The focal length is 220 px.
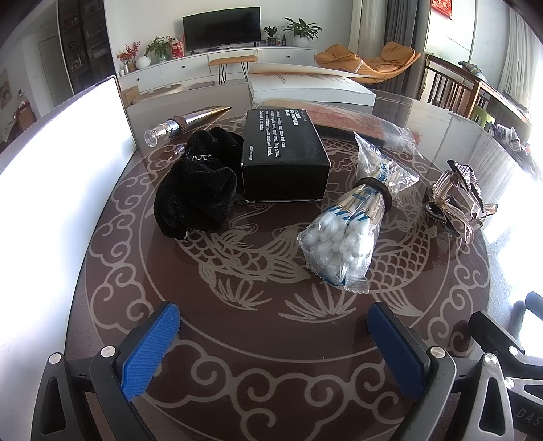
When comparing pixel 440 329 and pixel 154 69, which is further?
pixel 154 69

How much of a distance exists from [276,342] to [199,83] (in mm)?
2952

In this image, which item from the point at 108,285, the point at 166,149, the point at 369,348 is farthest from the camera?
the point at 166,149

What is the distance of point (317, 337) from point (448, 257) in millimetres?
127

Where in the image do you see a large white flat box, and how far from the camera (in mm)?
[310,88], 310 mm

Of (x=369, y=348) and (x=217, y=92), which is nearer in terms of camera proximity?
(x=369, y=348)

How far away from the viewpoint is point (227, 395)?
8.5 centimetres

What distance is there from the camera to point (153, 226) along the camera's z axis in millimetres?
156

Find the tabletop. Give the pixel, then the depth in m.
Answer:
[277,337], 0.106 m

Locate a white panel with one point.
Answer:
(52, 177)

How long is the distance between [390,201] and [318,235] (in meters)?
0.07

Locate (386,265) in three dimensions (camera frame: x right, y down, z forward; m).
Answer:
(0.077, 0.029, 0.134)

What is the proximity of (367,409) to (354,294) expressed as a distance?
0.07 metres

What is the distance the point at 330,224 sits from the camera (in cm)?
11.3

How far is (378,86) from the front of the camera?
1981 millimetres

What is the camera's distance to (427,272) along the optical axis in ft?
0.42

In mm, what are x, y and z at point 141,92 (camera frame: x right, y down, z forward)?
(-1695, -1737, 2245)

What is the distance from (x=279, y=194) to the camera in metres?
0.16

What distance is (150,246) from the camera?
0.472 feet

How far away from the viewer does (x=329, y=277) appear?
0.11 m
